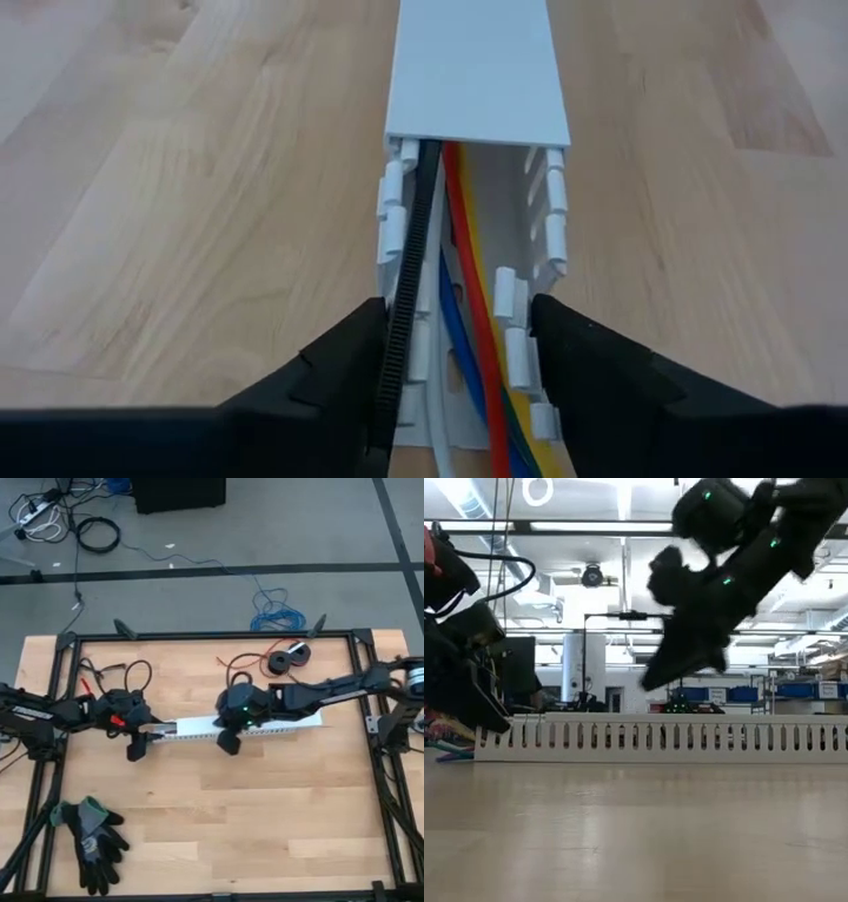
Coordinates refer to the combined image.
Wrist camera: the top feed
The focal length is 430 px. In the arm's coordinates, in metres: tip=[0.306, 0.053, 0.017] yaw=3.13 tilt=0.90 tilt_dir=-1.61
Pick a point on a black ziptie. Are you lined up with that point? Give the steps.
Black ziptie: at (412, 252)
Spot straight below the gripper: (460, 339)
Gap right in the picture ≈ -0.014 m
Gap up in the picture ≈ 0.010 m
Picture right, in the arm's axes = (cos(yaw), sin(yaw)) = (cos(3.13), sin(3.13)) = (-1.000, 0.012)
Picture up, in the arm's axes = (-sin(yaw), cos(yaw)) = (-0.012, -1.000)
Move = gap right × picture right + gap up × picture up = -0.014 × (-1.000, 0.012) + 0.010 × (-0.012, -1.000) = (0.014, -0.010) m
Target = tip + move = (0.306, 0.053) + (0.014, -0.010) = (0.320, 0.043) m
Distance to move = √(0.014² + (-0.010)²) = 0.017 m
Lined up (within 0.02 m)? 0.017 < 0.02, so yes
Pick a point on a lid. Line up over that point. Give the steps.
Lid: at (477, 67)
Spot straight below the gripper: (460, 339)
Gap right in the picture ≈ 0.003 m
Gap up in the picture ≈ 0.066 m
Picture right, in the arm's axes = (cos(yaw), sin(yaw)) = (cos(3.13), sin(3.13)) = (-1.000, 0.012)
Picture up, in the arm's axes = (-sin(yaw), cos(yaw)) = (-0.012, -1.000)
Move = gap right × picture right + gap up × picture up = 0.003 × (-1.000, 0.012) + 0.066 × (-0.012, -1.000) = (-0.004, -0.066) m
Target = tip + move = (0.306, 0.053) + (-0.004, -0.066) = (0.302, -0.013) m
Distance to move = √((-0.004)² + (-0.066)²) = 0.066 m
Lined up before moving (within 0.02 m)? 0.066 ≥ 0.02, so no
